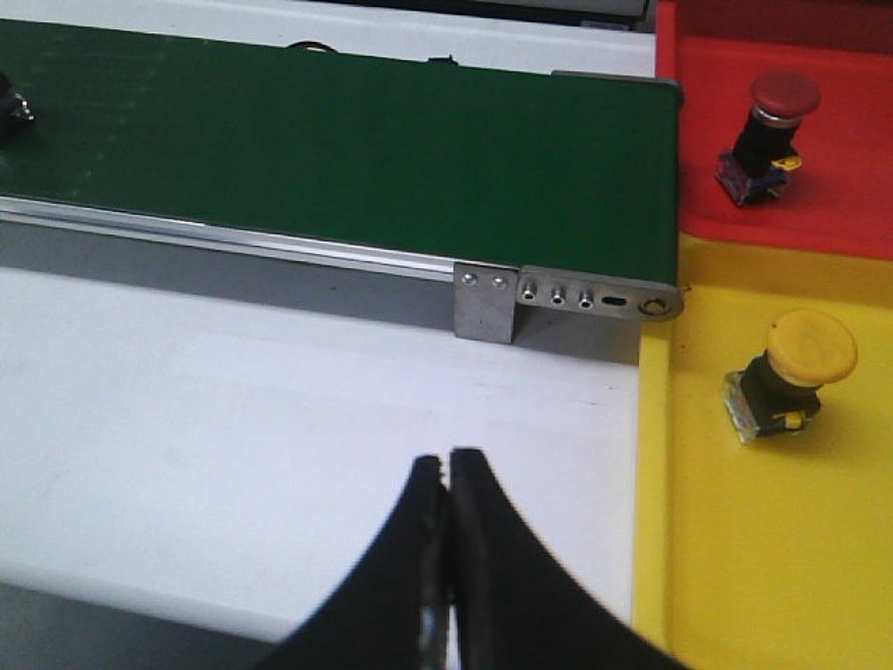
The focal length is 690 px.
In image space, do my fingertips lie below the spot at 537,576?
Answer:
No.
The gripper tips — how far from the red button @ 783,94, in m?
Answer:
It measures 0.373 metres.
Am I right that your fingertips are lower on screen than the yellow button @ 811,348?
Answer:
Yes.
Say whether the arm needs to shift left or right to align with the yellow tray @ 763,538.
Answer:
That's right.
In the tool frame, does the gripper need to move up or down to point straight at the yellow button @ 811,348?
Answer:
Move down.
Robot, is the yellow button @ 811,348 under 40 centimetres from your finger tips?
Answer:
yes
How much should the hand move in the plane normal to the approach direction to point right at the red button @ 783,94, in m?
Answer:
Shift 0.189 metres to the right and 0.052 metres up.
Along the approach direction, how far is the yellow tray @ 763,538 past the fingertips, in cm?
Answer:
It's 17.8 centimetres.
